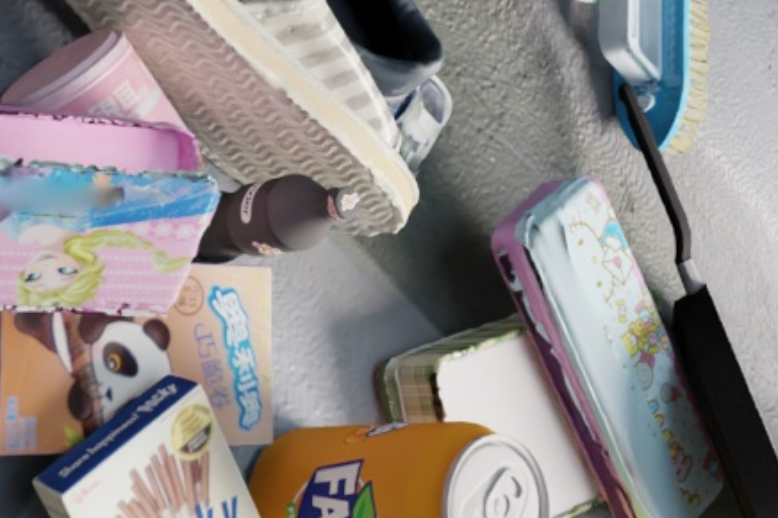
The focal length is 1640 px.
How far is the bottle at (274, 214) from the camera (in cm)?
77.8
